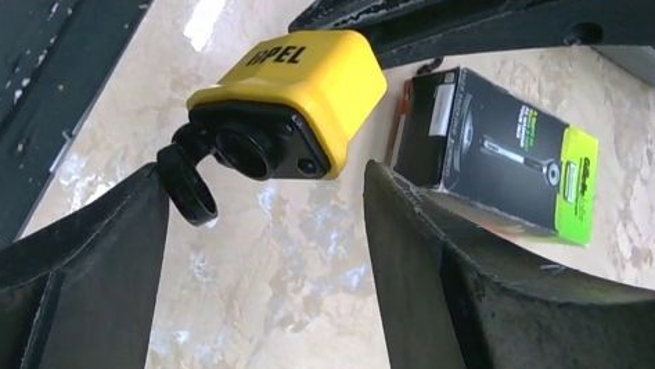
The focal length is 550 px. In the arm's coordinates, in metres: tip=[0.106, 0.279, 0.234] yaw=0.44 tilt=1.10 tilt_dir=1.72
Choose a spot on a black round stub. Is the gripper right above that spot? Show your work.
Black round stub: at (184, 186)
Spot straight below the gripper: (266, 173)
Error right in the picture ≈ -0.023 m
Error up in the picture ≈ -0.004 m
Picture right, in the arm's axes = (cos(yaw), sin(yaw)) = (cos(0.44), sin(0.44)) = (0.905, 0.426)
Picture up, in the arm's axes = (-sin(yaw), cos(yaw)) = (-0.426, 0.905)
Move = error right * picture right + error up * picture up = -0.023 * (0.905, 0.426) + (-0.004) * (-0.426, 0.905) = (-0.019, -0.013) m
Target = tip + move = (0.106, 0.279) + (-0.019, -0.013) = (0.087, 0.266) m
Distance to move = sqrt((-0.019)^2 + (-0.013)^2) = 0.023 m
Lined up (within 0.02 m)? 0.023 >= 0.02, so no
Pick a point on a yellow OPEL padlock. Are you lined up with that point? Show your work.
Yellow OPEL padlock: at (283, 114)
Spot straight below the gripper: (266, 173)
Error right in the picture ≈ -0.006 m (measured in the arm's xy plane; from this camera angle, the point appears right of the landing spot)
Error up in the picture ≈ 0.014 m
Picture right, in the arm's axes = (cos(yaw), sin(yaw)) = (cos(0.44), sin(0.44)) = (0.905, 0.426)
Picture up, in the arm's axes = (-sin(yaw), cos(yaw)) = (-0.426, 0.905)
Move = error right * picture right + error up * picture up = -0.006 * (0.905, 0.426) + 0.014 * (-0.426, 0.905) = (-0.011, 0.010) m
Target = tip + move = (0.106, 0.279) + (-0.011, 0.010) = (0.095, 0.289) m
Distance to move = sqrt((-0.011)^2 + 0.010^2) = 0.015 m
Lined up (within 0.02 m)? 0.015 < 0.02, so yes
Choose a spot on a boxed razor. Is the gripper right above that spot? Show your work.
Boxed razor: at (496, 161)
Spot straight below the gripper: (266, 173)
Error right in the picture ≈ 0.282 m
Error up in the picture ≈ 0.017 m
Picture right, in the arm's axes = (cos(yaw), sin(yaw)) = (cos(0.44), sin(0.44)) = (0.905, 0.426)
Picture up, in the arm's axes = (-sin(yaw), cos(yaw)) = (-0.426, 0.905)
Move = error right * picture right + error up * picture up = 0.282 * (0.905, 0.426) + 0.017 * (-0.426, 0.905) = (0.248, 0.136) m
Target = tip + move = (0.106, 0.279) + (0.248, 0.136) = (0.354, 0.415) m
Distance to move = sqrt(0.248^2 + 0.136^2) = 0.283 m
Lined up (within 0.02 m)? 0.283 >= 0.02, so no
